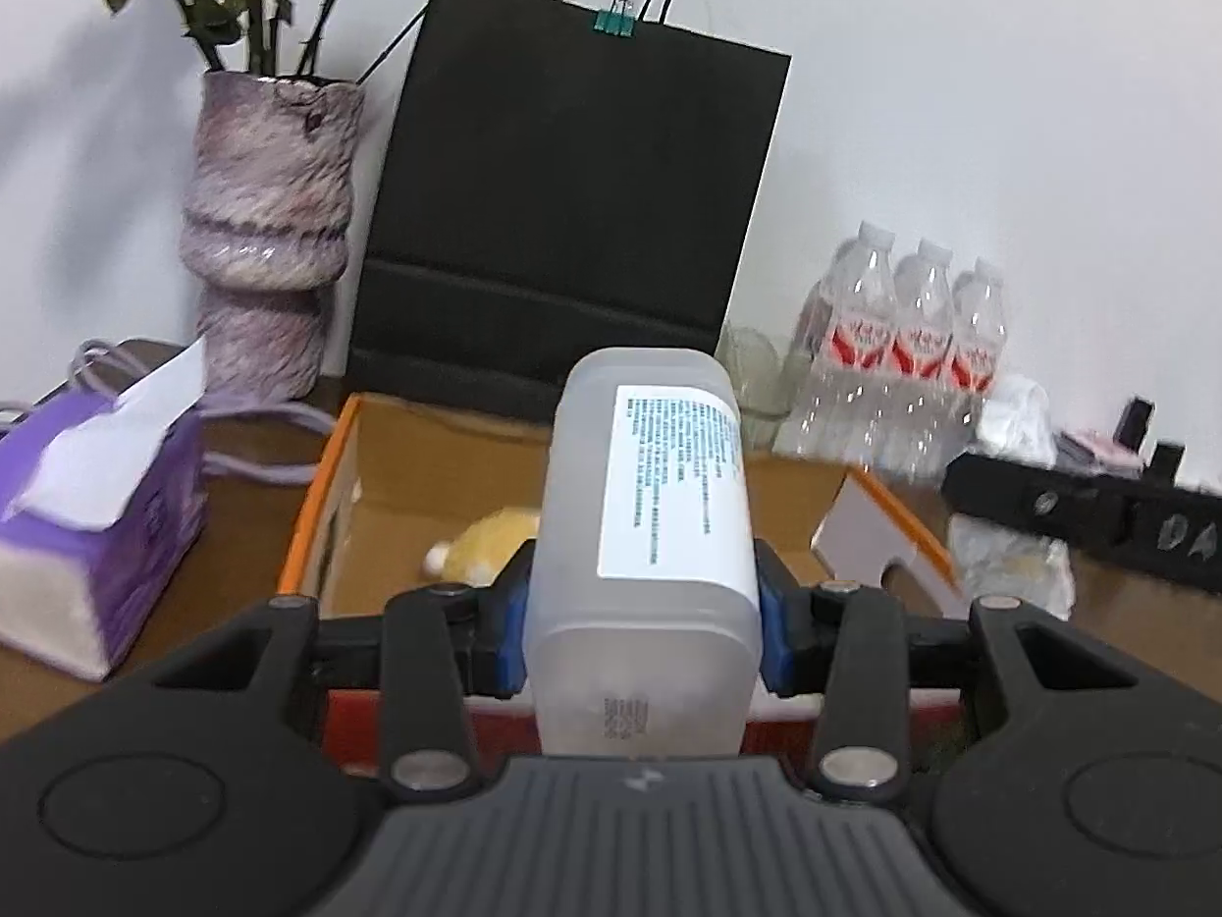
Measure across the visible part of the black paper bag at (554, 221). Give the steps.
Physical size ≈ 24.5 cm
Edges: (380, 178), (737, 266)
Apparent size = √((737 − 380)² + (266 − 178)²) = 368 px
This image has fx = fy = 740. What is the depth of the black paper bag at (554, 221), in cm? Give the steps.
Depth = focal length × physical size / apparent size = 740 × 24.5 / 368 = 49.3 cm
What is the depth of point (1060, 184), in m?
0.624
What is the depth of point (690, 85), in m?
0.459
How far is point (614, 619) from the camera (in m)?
0.107
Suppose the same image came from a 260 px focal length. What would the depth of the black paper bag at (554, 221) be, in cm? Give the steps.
Depth = focal length × physical size / apparent size = 260 × 24.5 / 368 = 17.3 cm
